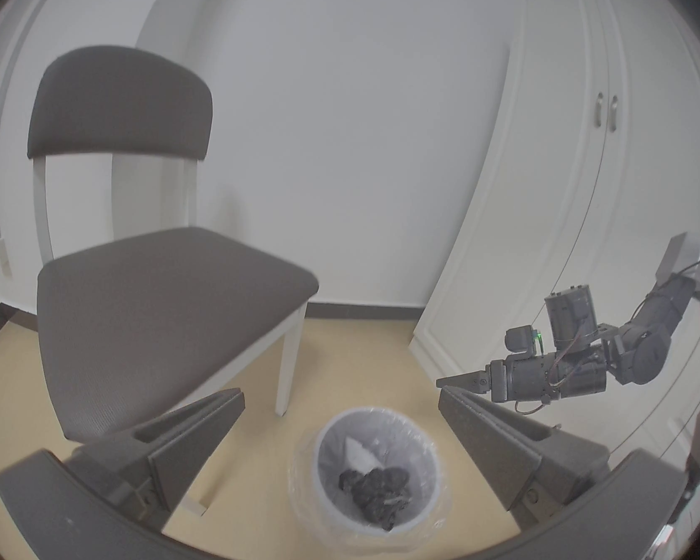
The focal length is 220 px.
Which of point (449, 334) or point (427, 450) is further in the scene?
point (449, 334)

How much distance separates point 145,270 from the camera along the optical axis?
9.08 inches

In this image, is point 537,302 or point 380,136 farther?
point 380,136

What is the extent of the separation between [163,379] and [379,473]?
13.45 inches

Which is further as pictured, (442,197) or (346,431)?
(442,197)

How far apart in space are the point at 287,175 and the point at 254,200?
141 millimetres

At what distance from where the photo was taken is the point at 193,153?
0.370m

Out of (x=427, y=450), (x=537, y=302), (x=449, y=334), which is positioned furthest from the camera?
(x=449, y=334)

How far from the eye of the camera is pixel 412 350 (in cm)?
95.2

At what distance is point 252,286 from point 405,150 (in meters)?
0.775

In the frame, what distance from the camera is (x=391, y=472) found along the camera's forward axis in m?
0.269

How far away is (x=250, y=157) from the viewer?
60.8cm

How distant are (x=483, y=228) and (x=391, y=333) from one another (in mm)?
640

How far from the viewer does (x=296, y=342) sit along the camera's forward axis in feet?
1.417

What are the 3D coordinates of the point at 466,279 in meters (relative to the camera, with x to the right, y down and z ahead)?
(0.414, -0.002, 0.717)

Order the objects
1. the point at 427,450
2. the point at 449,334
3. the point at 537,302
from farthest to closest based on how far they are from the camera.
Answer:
the point at 449,334
the point at 537,302
the point at 427,450

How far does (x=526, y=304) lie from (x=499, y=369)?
0.430 m

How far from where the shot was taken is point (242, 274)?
0.304 meters

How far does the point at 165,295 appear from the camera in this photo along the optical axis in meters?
0.206

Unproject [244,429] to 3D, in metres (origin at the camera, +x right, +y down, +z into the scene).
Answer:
(-0.271, 0.392, 0.456)

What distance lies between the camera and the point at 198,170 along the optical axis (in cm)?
56.6

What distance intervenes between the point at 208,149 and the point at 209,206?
0.630 feet

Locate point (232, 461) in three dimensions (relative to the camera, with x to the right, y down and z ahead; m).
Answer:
(-0.274, 0.430, 0.372)
